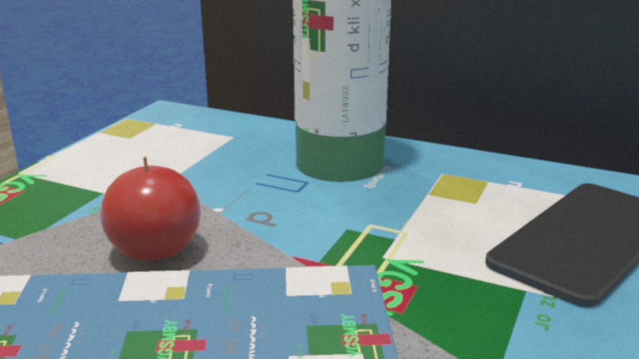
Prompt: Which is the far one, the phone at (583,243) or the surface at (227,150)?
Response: The surface at (227,150) is further away.

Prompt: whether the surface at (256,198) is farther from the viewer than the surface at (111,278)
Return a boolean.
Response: True

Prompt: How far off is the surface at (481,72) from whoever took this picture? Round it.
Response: About 29 in from the camera.

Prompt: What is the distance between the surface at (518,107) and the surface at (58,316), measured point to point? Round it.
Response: The distance is about 21 in.

